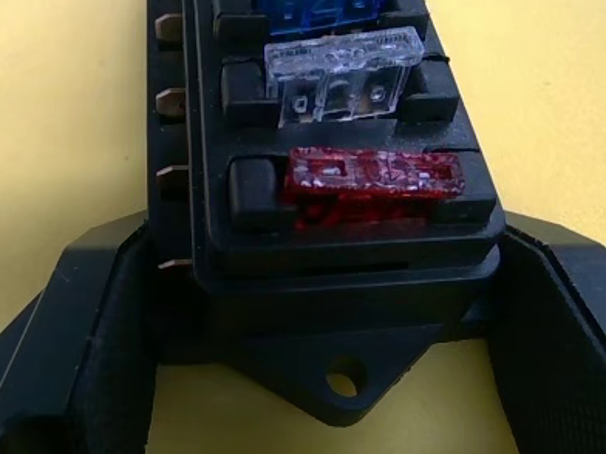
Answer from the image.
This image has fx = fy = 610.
Prompt: Camera distance of the point at <376, 223> in inches? A rough figure will do.
Response: 3

Prompt: Give me the depth of the point at <379, 300>. Report lengths in inches. A rough figure will do.
Response: 3

Prompt: Guess how far the point at <173, 57> is from the lens. Report lengths in inches. A rough figure will do.
Response: 4

Prompt: Say which is more distant from the camera: the point at <347, 433> or the point at <554, 178>.
Response: point at <554, 178>

Prompt: depth from camera for the point at <439, 287>
Report lengths in inches. A rough figure will do.
Response: 3

Prompt: Determine whether the point at <455, 107> is positioned at a distance of less than 2 inches from the camera. (yes/no)
Response: no

